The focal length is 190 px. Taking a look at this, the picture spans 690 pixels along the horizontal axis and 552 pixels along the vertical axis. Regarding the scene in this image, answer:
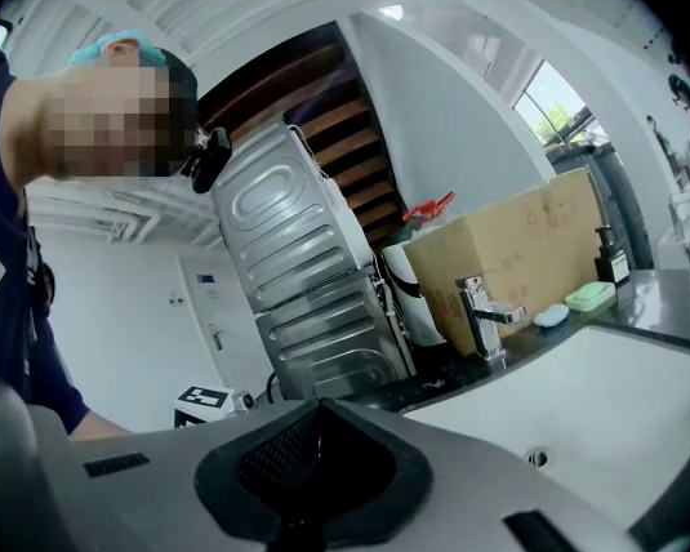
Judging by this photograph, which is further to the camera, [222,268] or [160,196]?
[222,268]

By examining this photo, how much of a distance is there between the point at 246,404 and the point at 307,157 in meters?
0.854

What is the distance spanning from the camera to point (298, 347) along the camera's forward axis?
2.321 ft

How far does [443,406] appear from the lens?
0.280 meters

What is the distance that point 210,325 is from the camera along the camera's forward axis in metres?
1.947

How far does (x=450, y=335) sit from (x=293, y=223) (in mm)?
733

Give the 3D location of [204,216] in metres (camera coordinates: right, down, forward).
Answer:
(-1.586, -0.732, 1.885)

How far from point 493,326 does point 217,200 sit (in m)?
1.090

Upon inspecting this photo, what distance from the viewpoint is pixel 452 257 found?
462 mm

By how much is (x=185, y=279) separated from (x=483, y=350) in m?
2.645

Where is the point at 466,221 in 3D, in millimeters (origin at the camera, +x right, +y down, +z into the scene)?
(253, -118, 376)

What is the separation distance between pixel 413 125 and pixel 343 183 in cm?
79.6

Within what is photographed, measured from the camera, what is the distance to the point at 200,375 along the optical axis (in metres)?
1.496

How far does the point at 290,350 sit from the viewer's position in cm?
71.3

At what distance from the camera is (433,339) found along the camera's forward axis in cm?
119.4

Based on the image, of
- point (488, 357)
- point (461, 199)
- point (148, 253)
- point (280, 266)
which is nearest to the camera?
point (488, 357)

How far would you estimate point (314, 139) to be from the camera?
4.813 ft

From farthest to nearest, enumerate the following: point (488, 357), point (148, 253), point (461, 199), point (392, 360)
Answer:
1. point (148, 253)
2. point (461, 199)
3. point (392, 360)
4. point (488, 357)

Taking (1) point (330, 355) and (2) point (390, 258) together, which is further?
(2) point (390, 258)

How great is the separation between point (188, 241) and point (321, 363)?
8.487 feet

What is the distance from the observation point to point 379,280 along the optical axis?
2.415 ft

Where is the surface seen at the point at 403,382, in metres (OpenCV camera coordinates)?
(0.133, 0.232, 0.388)

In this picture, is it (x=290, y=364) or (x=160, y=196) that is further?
(x=160, y=196)
